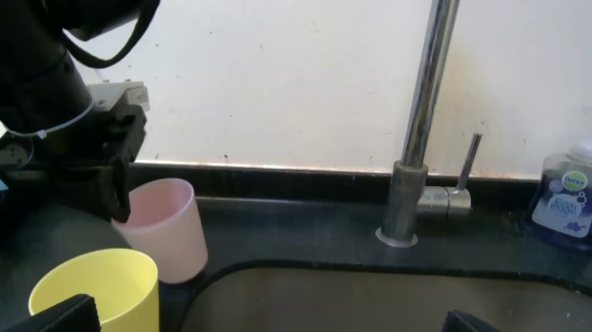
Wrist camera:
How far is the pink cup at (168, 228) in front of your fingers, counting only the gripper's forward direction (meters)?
0.175
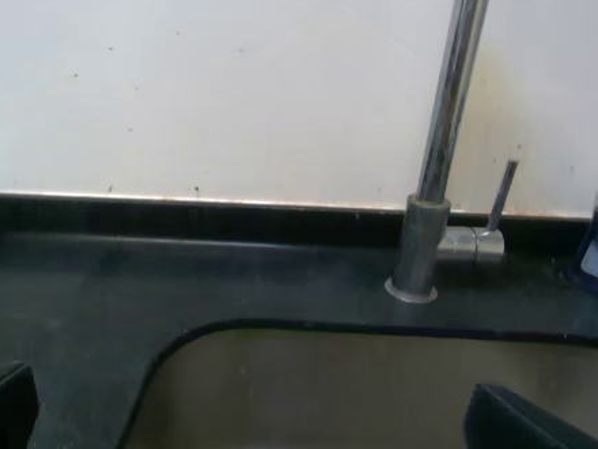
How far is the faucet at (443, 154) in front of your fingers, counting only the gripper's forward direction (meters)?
0.296
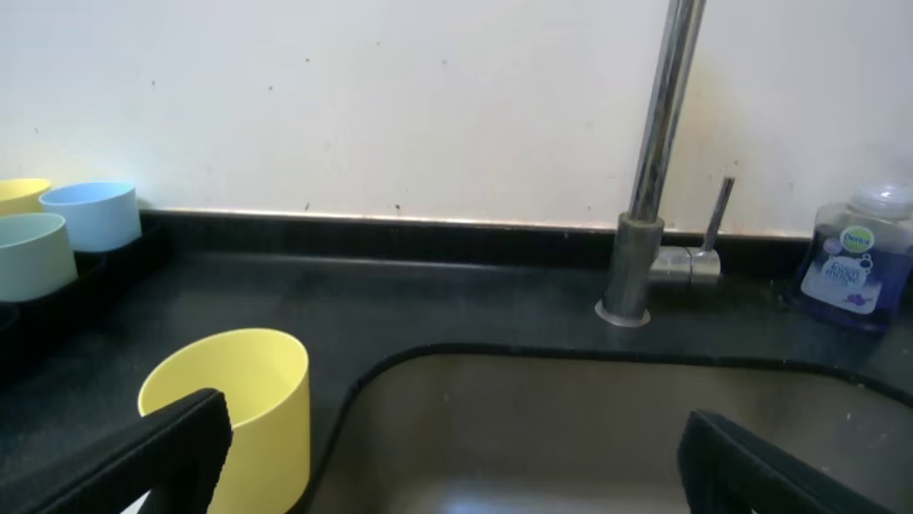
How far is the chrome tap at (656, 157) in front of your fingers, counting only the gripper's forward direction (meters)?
0.297
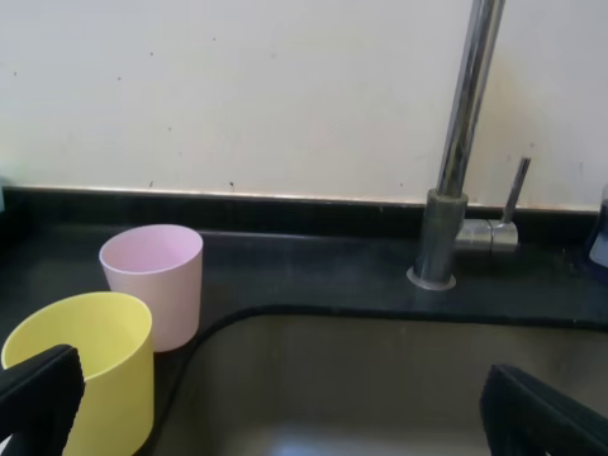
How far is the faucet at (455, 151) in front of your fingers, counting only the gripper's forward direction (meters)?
0.297
